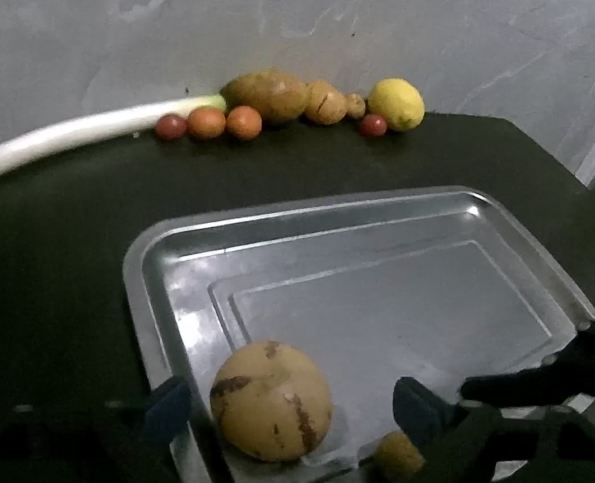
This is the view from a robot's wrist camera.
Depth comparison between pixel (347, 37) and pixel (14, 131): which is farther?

pixel (347, 37)

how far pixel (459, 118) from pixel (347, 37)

8.2 inches

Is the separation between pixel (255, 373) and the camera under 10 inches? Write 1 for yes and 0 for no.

1

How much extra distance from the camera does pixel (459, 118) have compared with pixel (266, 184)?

7.7 inches

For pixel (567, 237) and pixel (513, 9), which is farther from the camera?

pixel (513, 9)

